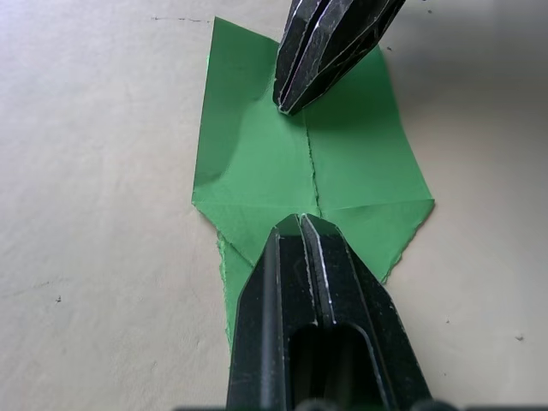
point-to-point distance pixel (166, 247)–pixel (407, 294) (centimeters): 7.2
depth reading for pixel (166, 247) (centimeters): 9.9
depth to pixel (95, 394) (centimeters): 8.1
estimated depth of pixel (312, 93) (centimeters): 11.6
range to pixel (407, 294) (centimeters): 9.8
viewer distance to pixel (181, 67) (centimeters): 13.0
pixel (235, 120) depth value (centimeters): 12.2
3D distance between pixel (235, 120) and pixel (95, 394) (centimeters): 9.2
